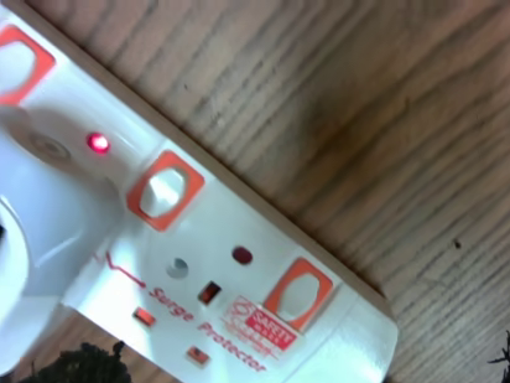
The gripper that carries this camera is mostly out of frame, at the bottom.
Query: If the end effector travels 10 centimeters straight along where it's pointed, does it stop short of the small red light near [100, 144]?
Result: no
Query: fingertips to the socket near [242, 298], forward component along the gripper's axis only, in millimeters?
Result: 39 millimeters along the approach axis.
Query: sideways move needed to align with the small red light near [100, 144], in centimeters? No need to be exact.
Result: My estimate is 6 centimeters left.
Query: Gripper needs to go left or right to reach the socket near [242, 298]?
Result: For the socket near [242, 298], it's left.
